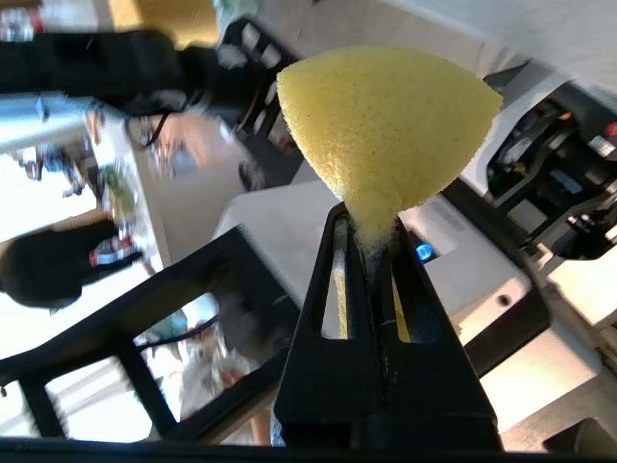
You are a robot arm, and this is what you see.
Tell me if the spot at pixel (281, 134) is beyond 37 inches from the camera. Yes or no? no
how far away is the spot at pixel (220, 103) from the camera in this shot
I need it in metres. about 0.522 metres
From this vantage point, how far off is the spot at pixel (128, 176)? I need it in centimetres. about 139.7 centimetres
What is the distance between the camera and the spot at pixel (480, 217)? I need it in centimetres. about 43.3 centimetres
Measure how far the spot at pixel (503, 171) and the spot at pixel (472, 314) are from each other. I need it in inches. about 28.0 inches
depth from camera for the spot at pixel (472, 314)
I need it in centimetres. about 39.1 centimetres
